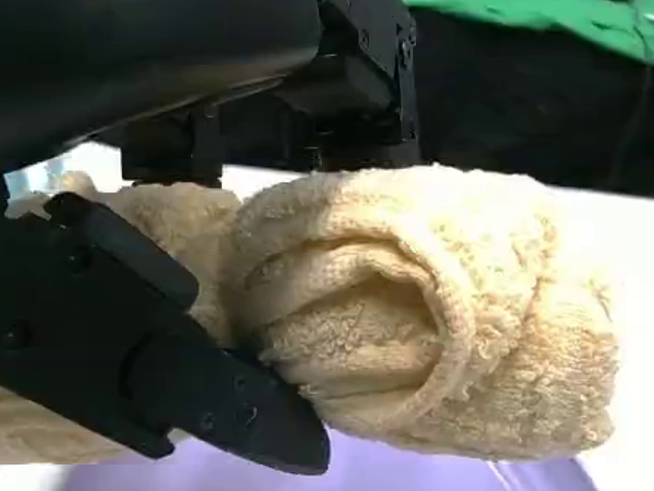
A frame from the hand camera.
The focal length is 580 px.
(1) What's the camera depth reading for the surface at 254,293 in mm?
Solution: 113
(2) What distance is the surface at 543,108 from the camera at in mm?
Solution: 702
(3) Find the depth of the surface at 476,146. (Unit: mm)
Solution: 737
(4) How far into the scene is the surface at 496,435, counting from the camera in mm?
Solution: 113
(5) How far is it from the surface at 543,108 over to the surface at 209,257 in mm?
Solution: 676
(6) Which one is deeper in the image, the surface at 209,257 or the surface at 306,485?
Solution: surface at 306,485
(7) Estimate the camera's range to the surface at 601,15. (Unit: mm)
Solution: 727
